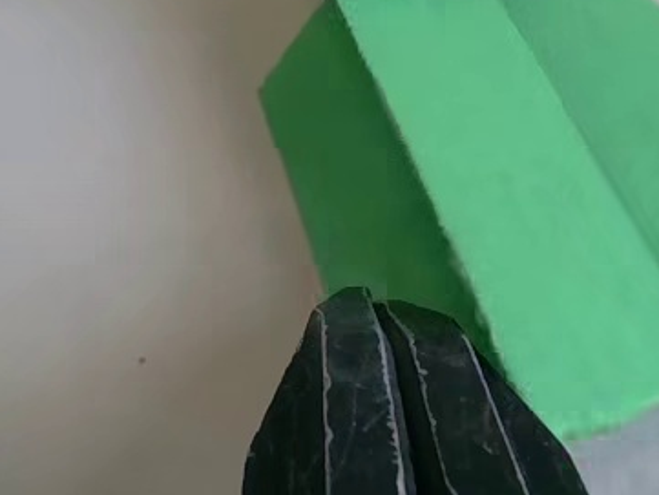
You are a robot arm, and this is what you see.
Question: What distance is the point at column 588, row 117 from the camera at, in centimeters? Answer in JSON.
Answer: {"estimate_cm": 12.2}

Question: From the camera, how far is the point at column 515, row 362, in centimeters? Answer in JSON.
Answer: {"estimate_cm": 8.4}

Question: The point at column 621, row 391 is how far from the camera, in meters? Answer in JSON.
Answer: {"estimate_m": 0.089}

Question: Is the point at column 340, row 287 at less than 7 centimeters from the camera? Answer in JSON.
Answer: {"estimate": false}

